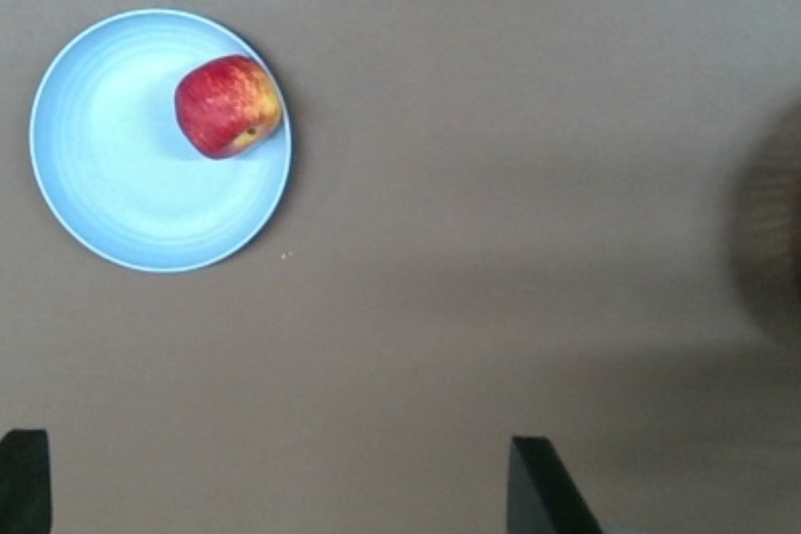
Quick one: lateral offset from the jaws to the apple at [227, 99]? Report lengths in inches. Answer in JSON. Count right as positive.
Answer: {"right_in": -2.3}
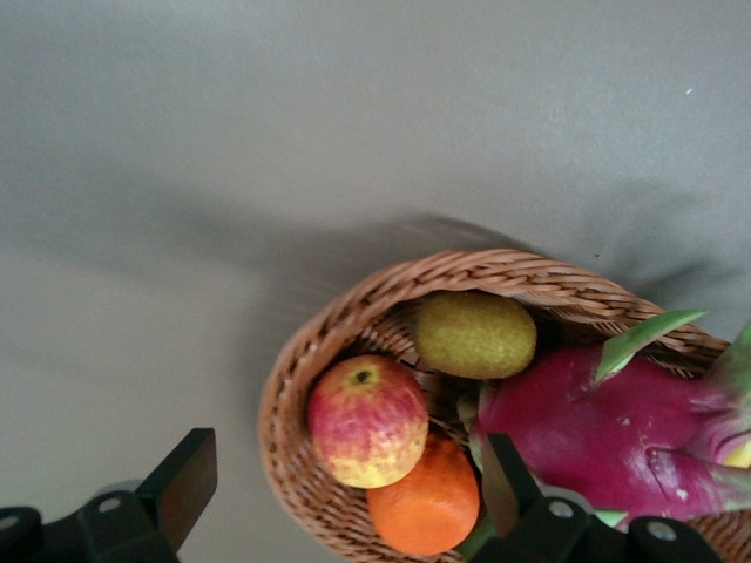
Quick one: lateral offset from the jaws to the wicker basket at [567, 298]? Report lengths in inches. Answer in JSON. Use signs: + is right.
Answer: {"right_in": 4.1}
